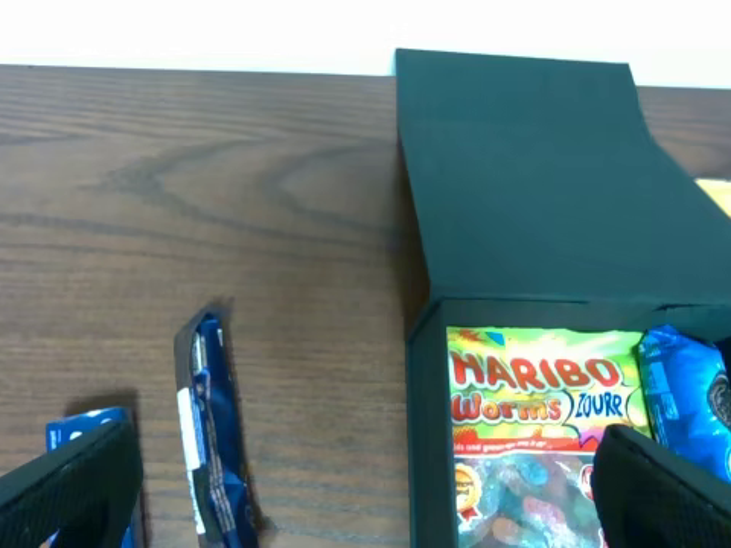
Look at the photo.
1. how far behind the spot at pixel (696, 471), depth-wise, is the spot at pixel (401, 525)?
Just about 20.0 cm.
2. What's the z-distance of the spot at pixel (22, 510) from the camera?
Roughly 6.4 cm from the viewpoint.
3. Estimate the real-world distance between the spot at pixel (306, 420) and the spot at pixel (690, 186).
roughly 29.8 cm
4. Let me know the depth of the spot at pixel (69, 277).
The camera is 30.8 cm from the spot at pixel (69, 277).
